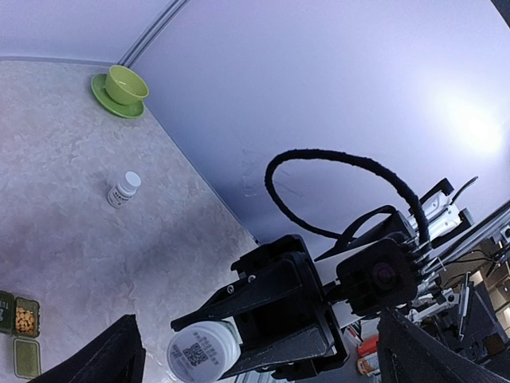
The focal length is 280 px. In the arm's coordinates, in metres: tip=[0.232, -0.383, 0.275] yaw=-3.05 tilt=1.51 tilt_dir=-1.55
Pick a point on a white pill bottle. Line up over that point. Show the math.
White pill bottle: pixel (204, 350)
Spot straight below the gripper: (223, 347)
Gap right in the image ~ -0.005 m
Gap up in the image ~ -0.002 m
Image right, in the arm's axes = (cos(yaw), sin(yaw)) = (cos(-3.05), sin(-3.05)) = (-0.996, -0.091)
Image up, in the arm's axes = (-sin(yaw), cos(yaw)) = (0.091, -0.996)
Move = gap right * image right + gap up * image up = -0.005 * (-0.996, -0.091) + (-0.002) * (0.091, -0.996) = (0.005, 0.002) m
New position = tip + move = (0.232, -0.383) + (0.005, 0.002) = (0.237, -0.381) m
Distance to move = sqrt(0.005**2 + 0.002**2) = 0.005 m
Lined up to begin with (within 0.02 m)? 0.005 < 0.02, so yes
